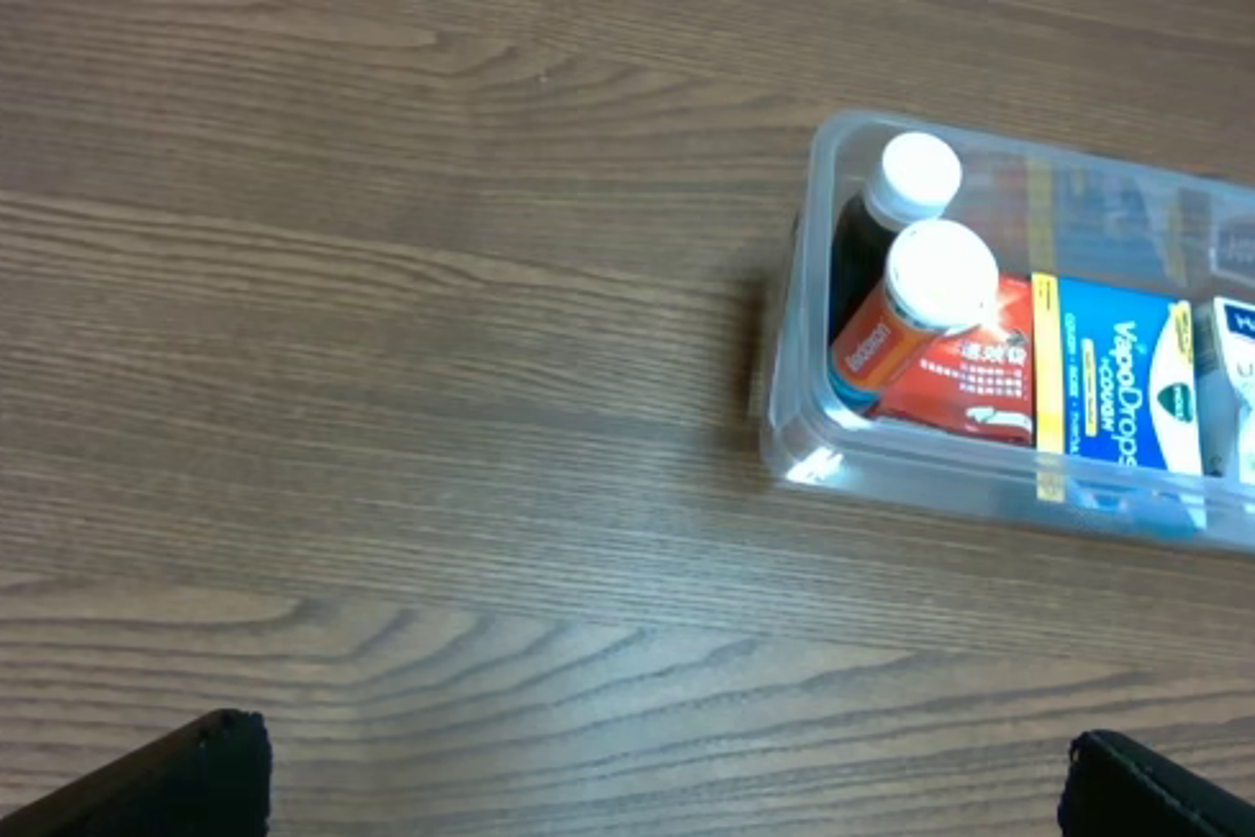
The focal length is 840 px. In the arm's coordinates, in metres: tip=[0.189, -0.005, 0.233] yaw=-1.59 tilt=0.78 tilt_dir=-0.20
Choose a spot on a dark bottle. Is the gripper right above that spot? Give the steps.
Dark bottle: at (912, 183)
Spot straight below the gripper: (548, 739)
Error right in the image ≈ 0.108 m
Error up in the image ≈ 0.184 m
Image right, in the arm's axes = (cos(yaw), sin(yaw)) = (cos(-1.59), sin(-1.59)) = (-0.019, -1.000)
Image up, in the arm's axes = (-sin(yaw), cos(yaw)) = (1.000, -0.019)
Move = error right * image right + error up * image up = 0.108 * (-0.019, -1.000) + 0.184 * (1.000, -0.019) = (0.182, -0.111) m
Goal = tip + move = (0.189, -0.005) + (0.182, -0.111) = (0.371, -0.116) m
Length of the move = sqrt(0.182^2 + (-0.111)^2) = 0.213 m
Lined up (within 0.02 m)? 0.213 >= 0.02, so no
